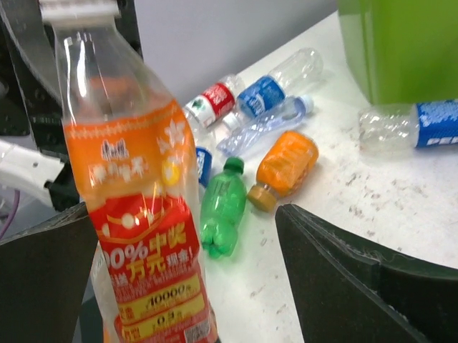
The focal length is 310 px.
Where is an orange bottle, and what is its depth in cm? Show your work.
Location: (288, 163)
Edge pixels: (257, 207), (306, 136)
Span in the image = sqrt((306 - 257)^2 + (207 - 136)^2) = 86 px
True span: about 12.0 cm
Distance = focal length * true span / span in the image = 310 * 12.0 / 86 = 43.3 cm
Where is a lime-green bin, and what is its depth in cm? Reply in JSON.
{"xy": [422, 43], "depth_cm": 38.0}
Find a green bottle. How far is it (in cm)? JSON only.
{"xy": [224, 200], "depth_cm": 42.7}
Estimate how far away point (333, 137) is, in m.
0.490
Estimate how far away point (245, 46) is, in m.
0.768
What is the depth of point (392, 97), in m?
0.444
